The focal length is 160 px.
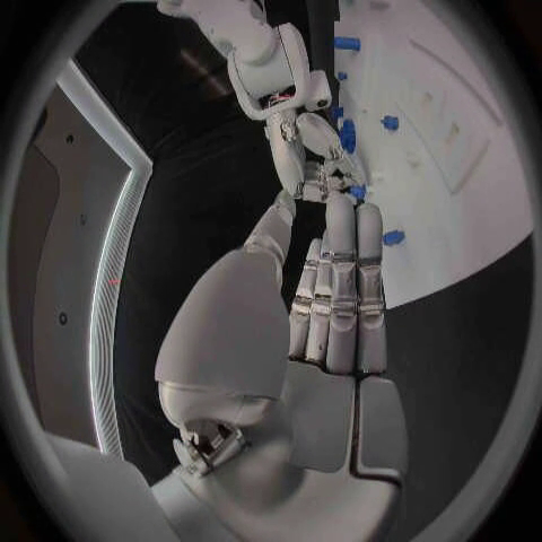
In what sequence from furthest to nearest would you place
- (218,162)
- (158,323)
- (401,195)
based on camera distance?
(218,162) > (158,323) > (401,195)

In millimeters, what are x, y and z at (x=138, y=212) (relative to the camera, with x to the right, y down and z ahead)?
(-1241, -419, 1054)

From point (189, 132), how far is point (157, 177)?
0.47 m

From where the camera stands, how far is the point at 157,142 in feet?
3.68

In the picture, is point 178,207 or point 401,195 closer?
point 401,195

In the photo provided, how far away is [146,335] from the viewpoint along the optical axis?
0.74 meters

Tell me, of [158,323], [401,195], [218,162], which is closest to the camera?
[401,195]

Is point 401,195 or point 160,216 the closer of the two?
point 401,195

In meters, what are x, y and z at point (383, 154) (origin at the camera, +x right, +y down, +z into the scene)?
(0.165, -0.139, 0.171)

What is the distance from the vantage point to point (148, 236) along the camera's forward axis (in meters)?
0.95

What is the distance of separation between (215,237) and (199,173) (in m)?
0.55

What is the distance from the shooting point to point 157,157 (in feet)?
3.96

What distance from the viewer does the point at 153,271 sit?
856mm

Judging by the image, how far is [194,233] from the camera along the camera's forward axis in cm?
88.1

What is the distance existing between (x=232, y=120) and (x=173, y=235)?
1.03 meters

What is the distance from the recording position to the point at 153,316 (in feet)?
2.52

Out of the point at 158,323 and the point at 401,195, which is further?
the point at 158,323

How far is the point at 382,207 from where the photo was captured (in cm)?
20.2

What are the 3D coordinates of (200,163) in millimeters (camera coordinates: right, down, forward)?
(-600, -704, 1073)

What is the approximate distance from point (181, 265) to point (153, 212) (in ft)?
1.98

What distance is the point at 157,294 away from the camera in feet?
2.64

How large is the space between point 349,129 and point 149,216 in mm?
1428

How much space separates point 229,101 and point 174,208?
0.95 meters
